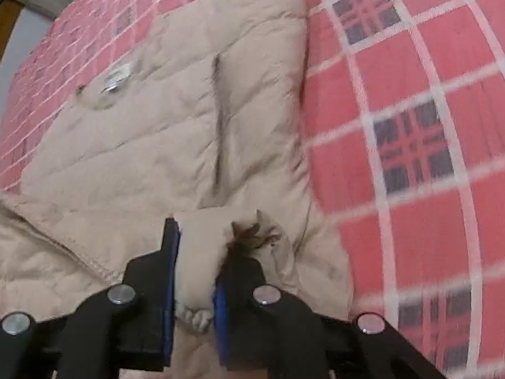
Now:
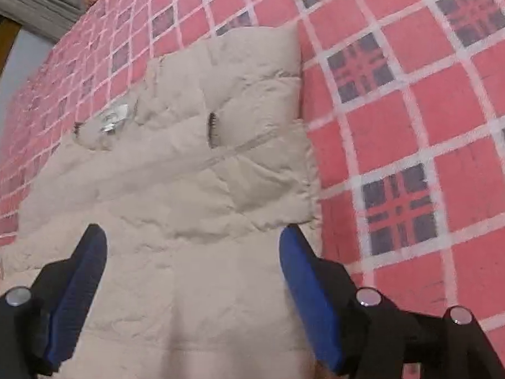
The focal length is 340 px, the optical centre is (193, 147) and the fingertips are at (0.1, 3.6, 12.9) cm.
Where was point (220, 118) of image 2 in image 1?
[225, 59]
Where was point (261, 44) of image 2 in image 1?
out of view
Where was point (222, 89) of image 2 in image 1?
[228, 33]
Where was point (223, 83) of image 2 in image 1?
[229, 28]
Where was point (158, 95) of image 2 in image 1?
[162, 49]
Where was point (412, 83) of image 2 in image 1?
[419, 24]
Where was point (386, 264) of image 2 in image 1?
[402, 202]
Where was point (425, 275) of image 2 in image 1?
[443, 213]
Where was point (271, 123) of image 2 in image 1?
[278, 60]
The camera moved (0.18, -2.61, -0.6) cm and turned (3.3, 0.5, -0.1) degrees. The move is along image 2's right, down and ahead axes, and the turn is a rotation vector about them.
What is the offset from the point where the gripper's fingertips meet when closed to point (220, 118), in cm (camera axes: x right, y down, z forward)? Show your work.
Same point in image 1: (225, 59)
Lens distortion: small
With the camera's turn undone = (225, 59) rotated by (-3.3, -0.5, 0.1) degrees = (222, 80)
Shift in y = 80 - 118 = -38 px
Pixels from centre = 80 - 147 = -67 px
Depth = (focal length · move down - pixels from centre · move ahead) / shift = (340 · (-2.61) - (-67) · (-0.6)) / (-38) = (-887.4 - 40.2) / (-38) = -927.6 / (-38) = 24.4 cm
Right of the camera = (x - centre x) · depth / focal length = (220 - 193) · 24.4 / 340 = 1.9 cm
Down from the camera = (y - centre y) · depth / focal length = (118 - 147) · 24.4 / 340 = -2.1 cm
From the fingertips = (right, down, depth) - fingertips = (1.9, -2.1, 24.4) - (0.1, 3.6, 12.9) = (1.8, -5.7, 11.5) cm
Is that point where the fingertips would close? no
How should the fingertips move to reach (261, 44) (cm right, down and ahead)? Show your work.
Same point in image 1: out of view, so can't triangulate
Depth ≈ 23.7 cm
Right of the camera ≈ 4.9 cm
Down from the camera ≈ -7.5 cm
From the fingertips = (right, down, depth) - fingertips = (4.9, -7.5, 23.7) - (0.1, 3.6, 12.9) = (4.8, -11.1, 10.8) cm
Is that point where the fingertips would close? no
